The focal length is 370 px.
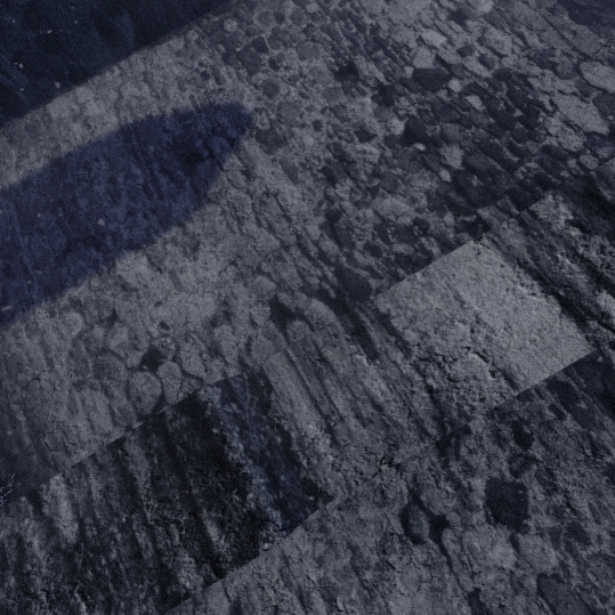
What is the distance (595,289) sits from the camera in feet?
5.07

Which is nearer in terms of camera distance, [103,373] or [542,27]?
[103,373]

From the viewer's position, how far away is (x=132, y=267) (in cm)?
296

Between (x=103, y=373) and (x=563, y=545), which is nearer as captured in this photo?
(x=563, y=545)

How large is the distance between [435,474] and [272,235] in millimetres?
2057

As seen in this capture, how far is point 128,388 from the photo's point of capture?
2.69 metres

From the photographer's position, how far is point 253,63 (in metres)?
3.45

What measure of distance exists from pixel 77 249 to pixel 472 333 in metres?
3.14

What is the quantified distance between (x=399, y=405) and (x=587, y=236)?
1.07 meters

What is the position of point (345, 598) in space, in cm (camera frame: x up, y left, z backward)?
(-176, -22, -223)

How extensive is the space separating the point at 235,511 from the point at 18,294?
2915 millimetres

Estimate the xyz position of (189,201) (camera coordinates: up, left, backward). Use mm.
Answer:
(915, 1019, -3092)

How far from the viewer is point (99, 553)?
1276mm

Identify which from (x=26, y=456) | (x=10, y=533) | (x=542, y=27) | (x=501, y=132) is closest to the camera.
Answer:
(x=10, y=533)

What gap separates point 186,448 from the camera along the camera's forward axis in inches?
53.1

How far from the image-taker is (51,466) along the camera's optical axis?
257 centimetres

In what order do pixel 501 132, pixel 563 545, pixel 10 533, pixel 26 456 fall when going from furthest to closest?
1. pixel 501 132
2. pixel 26 456
3. pixel 563 545
4. pixel 10 533

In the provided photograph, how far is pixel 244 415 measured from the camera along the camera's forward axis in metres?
1.44

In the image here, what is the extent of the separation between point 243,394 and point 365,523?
1450 millimetres

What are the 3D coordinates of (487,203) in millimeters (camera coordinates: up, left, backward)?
(793, -1367, -2864)

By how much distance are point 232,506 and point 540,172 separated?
3131mm

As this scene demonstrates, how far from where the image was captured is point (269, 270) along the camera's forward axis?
9.37ft
